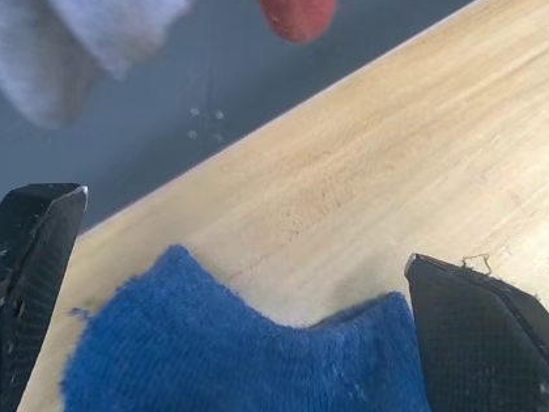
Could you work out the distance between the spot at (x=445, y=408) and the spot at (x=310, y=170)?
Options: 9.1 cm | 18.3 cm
9.1 cm
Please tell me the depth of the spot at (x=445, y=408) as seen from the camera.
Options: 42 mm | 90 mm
90 mm
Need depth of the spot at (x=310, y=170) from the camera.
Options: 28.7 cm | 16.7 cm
16.7 cm
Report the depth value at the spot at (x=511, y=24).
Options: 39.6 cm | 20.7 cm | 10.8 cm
20.7 cm
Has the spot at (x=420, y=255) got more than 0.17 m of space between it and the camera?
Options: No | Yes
No
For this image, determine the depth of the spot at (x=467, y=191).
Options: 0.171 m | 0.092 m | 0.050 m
0.171 m
